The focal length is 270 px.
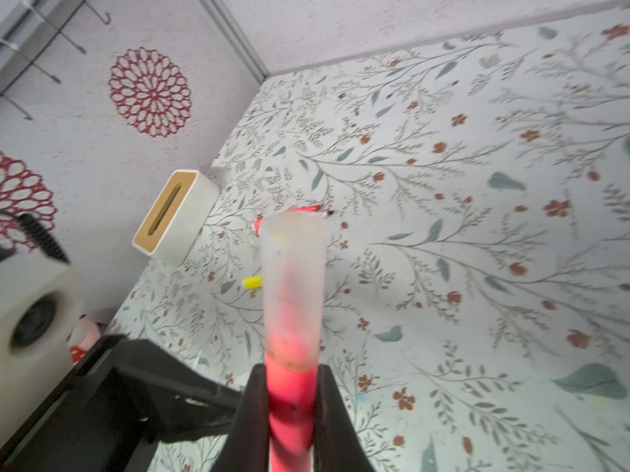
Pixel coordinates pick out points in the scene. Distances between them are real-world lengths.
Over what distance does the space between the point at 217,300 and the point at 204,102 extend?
0.496 metres

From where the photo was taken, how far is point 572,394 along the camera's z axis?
0.195 metres

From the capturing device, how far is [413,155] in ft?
1.115

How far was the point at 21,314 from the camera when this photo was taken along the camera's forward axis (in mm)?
81

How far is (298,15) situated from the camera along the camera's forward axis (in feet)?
1.721

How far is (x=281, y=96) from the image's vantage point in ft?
1.920

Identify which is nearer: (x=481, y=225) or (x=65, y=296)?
(x=65, y=296)

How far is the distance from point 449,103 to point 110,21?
63.0 cm

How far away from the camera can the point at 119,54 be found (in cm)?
49.7

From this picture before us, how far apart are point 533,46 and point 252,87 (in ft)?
2.025

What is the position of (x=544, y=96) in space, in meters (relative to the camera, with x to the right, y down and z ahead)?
(0.236, -0.136, 0.291)

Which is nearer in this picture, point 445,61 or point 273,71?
point 445,61

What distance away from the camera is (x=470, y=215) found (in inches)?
10.86

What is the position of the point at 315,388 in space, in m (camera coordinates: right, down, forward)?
(0.000, 0.041, 0.076)

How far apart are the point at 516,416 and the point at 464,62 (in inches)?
14.84

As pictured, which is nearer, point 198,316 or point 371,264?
point 371,264

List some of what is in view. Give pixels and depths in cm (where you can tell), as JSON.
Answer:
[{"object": "pale translucent cap", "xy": [293, 286]}, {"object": "yellow pen", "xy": [252, 281], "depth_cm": 36.7}, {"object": "pink pen", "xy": [291, 392], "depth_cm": 7.3}]

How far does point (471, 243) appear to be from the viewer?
0.265 metres
